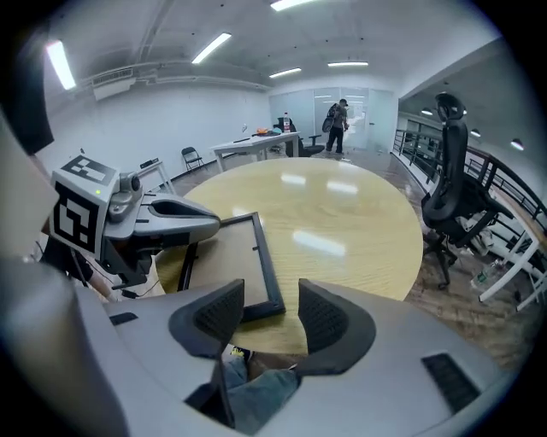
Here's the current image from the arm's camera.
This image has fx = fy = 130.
please estimate depth for point (266, 125)
In cm, please. A rough figure will do.
Around 559 cm.
depth check: point (377, 263) vs point (267, 229), which is farther
Point (267, 229).
Along the viewing direction, how far away is point (373, 253), in cm? A rough figure will do.
Around 14 cm.
What's the distance between point (266, 125) and point (222, 267), in cm? A rough figure will do.
Around 708 cm.
